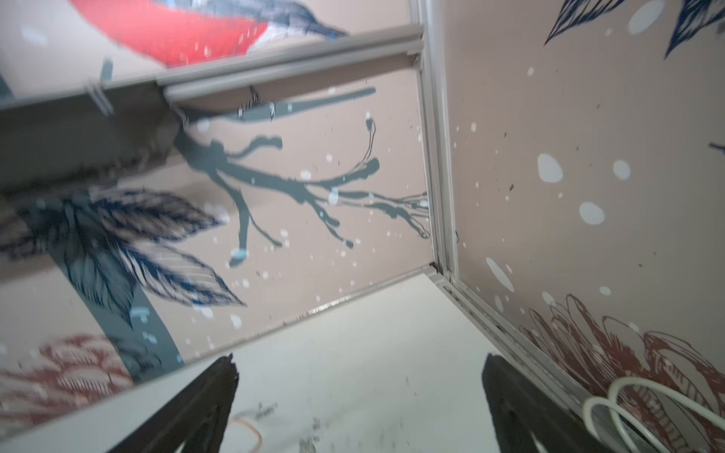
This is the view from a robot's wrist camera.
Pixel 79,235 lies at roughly 15.6 in from the camera.
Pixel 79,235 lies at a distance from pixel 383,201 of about 19.9 in.
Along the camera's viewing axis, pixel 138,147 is 10.0 in out.
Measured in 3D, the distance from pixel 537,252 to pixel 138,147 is 19.1 in.
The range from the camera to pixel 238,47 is 14.8 in.
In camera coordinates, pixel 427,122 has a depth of 18.8 in.
